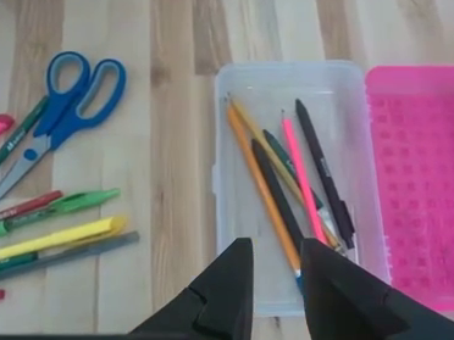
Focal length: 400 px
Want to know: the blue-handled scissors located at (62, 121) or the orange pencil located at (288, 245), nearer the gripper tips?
the orange pencil
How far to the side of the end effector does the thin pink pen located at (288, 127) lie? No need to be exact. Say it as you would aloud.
thirty-five millimetres to the right
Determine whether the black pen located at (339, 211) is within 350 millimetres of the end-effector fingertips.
yep
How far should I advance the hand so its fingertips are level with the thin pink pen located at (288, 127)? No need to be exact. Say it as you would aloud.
two hundred sixty-four millimetres
